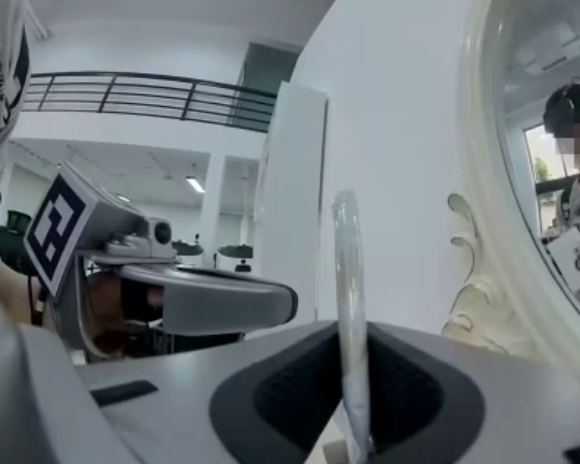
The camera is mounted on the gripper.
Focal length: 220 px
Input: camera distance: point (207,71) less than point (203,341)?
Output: No
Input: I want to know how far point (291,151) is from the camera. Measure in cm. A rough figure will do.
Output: About 97 centimeters
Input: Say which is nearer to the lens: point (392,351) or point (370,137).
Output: Point (392,351)
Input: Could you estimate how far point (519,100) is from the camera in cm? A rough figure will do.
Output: About 15 centimeters
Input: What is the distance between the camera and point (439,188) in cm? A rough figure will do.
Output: About 29 centimeters
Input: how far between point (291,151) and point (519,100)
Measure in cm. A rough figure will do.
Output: About 88 centimeters
